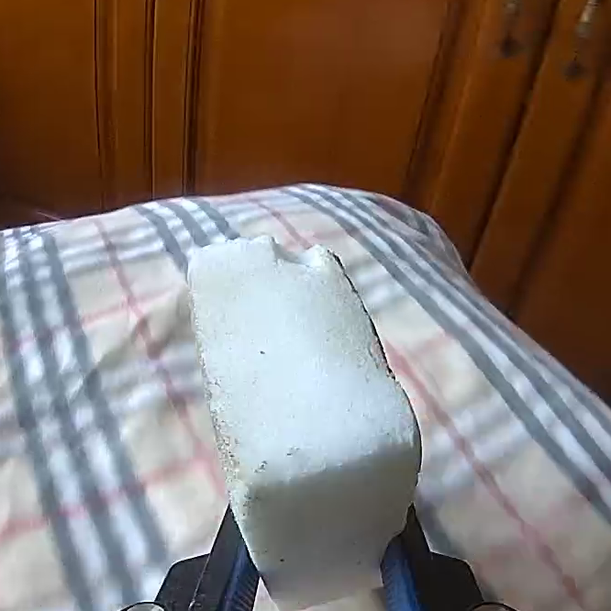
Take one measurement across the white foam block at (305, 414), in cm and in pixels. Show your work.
True size ≈ 2.7 cm
Edges: (215, 436), (403, 392)
Apparent size = √((403 - 215)² + (436 - 392)²) = 193 px
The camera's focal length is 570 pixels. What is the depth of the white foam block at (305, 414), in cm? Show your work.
Distance from the camera = focal length × true size / apparent size = 570 × 2.7 / 193 = 8.0 cm
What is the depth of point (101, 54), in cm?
64.5
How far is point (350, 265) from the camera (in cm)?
23.8
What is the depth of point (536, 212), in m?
0.58
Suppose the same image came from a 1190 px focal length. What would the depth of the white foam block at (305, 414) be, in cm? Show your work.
Distance from the camera = focal length × true size / apparent size = 1190 × 2.7 / 193 = 16.6 cm
